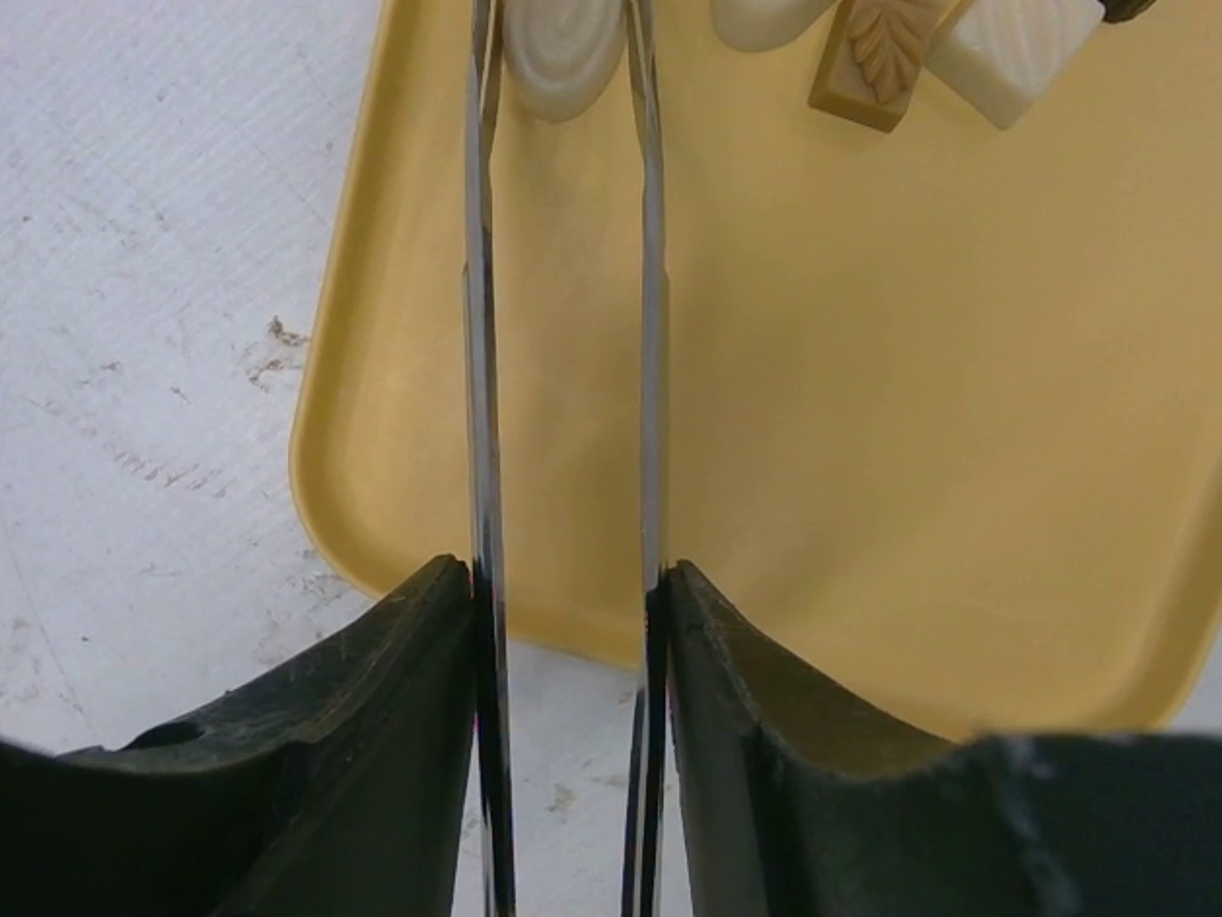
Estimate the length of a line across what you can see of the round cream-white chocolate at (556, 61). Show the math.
Actual size ≈ 2.3 cm
Endpoints: (506, 61), (617, 61)
Apparent size = 617 - 506 = 111 px
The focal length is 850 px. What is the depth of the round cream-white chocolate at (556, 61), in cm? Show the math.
Depth = focal length * actual size / apparent size = 850 * 2.3 / 111 = 17.6 cm
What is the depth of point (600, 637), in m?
0.21
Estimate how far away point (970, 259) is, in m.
0.19
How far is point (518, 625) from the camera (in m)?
0.21
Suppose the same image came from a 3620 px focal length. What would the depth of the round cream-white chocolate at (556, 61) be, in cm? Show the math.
Depth = focal length * actual size / apparent size = 3620 * 2.3 / 111 = 75.0 cm
